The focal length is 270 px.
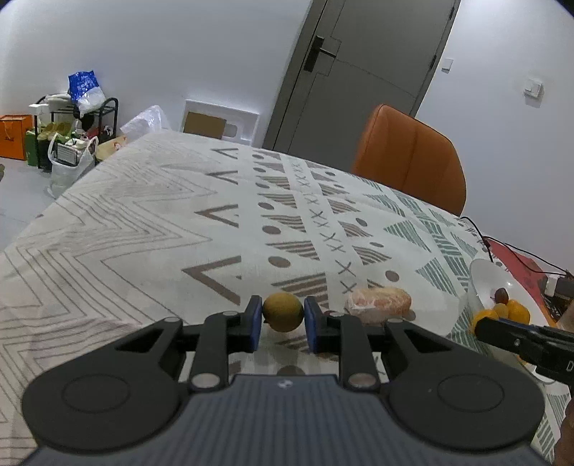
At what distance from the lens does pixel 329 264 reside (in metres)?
0.233

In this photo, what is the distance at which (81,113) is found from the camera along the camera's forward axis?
1.073 metres

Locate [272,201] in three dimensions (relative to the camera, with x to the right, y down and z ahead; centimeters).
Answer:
(-1.5, -4.3, 29.9)

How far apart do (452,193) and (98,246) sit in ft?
3.016

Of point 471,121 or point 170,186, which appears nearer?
point 170,186

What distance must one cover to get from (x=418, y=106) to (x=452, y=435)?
6.186ft

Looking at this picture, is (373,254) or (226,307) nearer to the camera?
(226,307)

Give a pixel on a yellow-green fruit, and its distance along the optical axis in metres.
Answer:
(282, 311), 0.137 metres

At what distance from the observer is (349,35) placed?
117.5cm

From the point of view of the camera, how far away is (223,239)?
221 mm

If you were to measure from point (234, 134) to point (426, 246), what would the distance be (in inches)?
55.69

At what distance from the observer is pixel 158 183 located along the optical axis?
0.856 ft

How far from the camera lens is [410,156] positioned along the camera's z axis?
2.392ft

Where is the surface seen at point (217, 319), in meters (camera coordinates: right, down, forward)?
(-0.025, 0.031, 0.096)

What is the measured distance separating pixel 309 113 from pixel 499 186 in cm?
112.5

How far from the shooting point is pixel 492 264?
0.300 meters

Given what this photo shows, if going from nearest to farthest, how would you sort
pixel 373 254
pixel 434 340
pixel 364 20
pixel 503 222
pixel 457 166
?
pixel 434 340 < pixel 373 254 < pixel 457 166 < pixel 503 222 < pixel 364 20

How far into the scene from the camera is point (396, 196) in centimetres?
46.0
